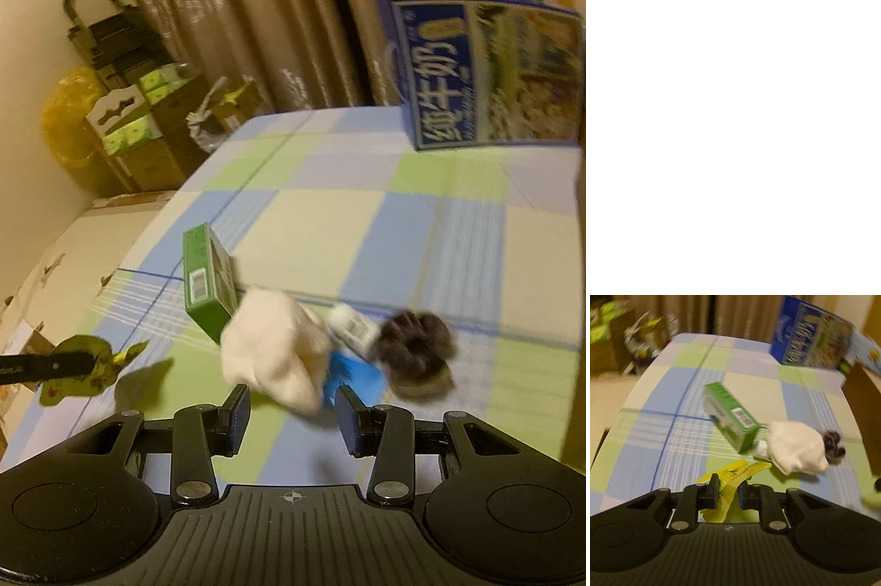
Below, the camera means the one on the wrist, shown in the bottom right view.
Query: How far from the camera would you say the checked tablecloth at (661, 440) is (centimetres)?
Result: The estimated depth of the checked tablecloth at (661, 440) from the camera is 26.0 centimetres.
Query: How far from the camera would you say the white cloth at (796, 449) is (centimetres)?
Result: The estimated depth of the white cloth at (796, 449) from the camera is 22.6 centimetres.
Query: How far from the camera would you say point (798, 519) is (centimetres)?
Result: The estimated depth of point (798, 519) from the camera is 7.1 centimetres.
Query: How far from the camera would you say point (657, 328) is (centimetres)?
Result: The estimated depth of point (657, 328) from the camera is 76.3 centimetres.
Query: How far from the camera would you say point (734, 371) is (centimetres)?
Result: The estimated depth of point (734, 371) from the camera is 41.4 centimetres.
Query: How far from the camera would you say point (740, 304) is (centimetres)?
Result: The estimated depth of point (740, 304) from the camera is 107.4 centimetres.
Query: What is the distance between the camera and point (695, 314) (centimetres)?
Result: The z-distance from the camera to point (695, 314) is 112.7 centimetres.
